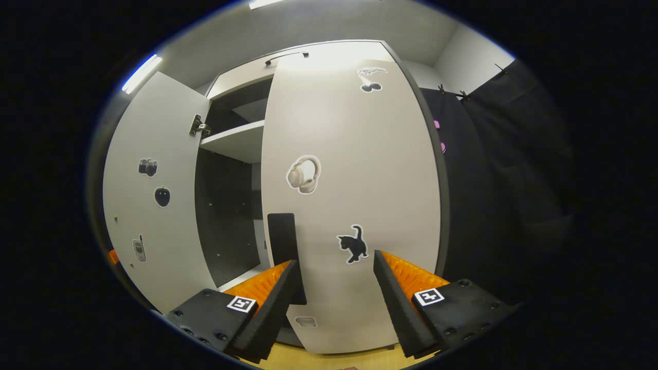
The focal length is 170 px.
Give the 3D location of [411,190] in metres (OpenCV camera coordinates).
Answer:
(0.113, 0.002, 0.209)

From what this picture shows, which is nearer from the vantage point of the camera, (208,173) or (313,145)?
(313,145)

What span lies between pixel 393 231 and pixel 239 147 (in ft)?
1.406

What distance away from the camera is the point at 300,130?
0.227 metres

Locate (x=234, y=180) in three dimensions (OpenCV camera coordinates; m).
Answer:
(-0.320, -0.034, 0.486)

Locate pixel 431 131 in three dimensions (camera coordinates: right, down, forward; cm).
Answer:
(16.2, -10.4, 21.3)

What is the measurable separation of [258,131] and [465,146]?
1024mm

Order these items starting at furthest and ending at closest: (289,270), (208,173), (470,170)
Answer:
1. (470,170)
2. (208,173)
3. (289,270)

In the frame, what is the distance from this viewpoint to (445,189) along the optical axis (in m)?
0.204

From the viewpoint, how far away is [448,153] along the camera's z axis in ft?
2.336

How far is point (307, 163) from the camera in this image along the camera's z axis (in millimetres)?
221

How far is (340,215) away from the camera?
0.694ft

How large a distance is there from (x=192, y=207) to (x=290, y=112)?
33.8cm

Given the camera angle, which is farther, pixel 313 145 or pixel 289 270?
pixel 313 145

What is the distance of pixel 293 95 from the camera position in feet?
0.773

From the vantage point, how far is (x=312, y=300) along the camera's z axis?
20.2cm

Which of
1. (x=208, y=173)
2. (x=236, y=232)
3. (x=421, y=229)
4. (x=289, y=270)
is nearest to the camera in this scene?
(x=289, y=270)

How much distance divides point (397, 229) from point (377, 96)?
0.783 ft

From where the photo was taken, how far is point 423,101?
0.219m

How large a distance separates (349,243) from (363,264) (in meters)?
0.042

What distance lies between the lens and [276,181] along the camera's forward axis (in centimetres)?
22.2

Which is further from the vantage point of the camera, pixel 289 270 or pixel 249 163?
pixel 249 163

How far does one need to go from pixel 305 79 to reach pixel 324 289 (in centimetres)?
40.1
